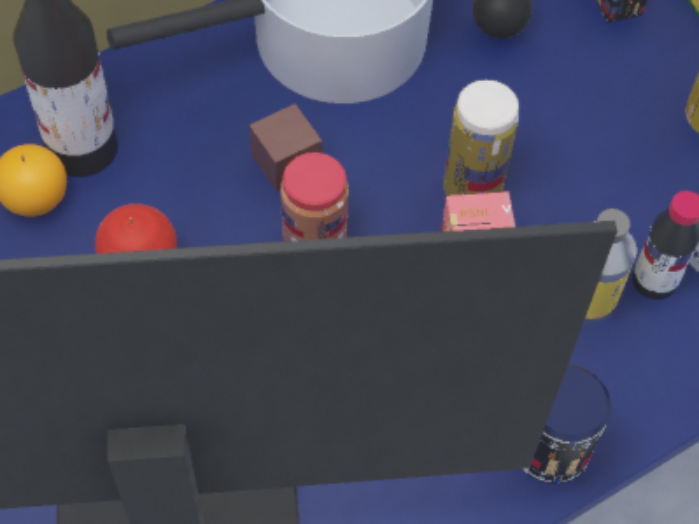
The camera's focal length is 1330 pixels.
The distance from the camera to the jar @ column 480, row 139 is 1.3 meters.
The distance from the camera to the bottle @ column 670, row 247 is 1.3 meters.
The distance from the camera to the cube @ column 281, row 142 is 1.4 meters.
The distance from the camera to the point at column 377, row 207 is 1.4 meters.
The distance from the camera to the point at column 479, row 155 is 1.3 meters.
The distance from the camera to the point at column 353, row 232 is 1.4 meters.
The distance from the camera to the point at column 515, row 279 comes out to 0.8 meters.
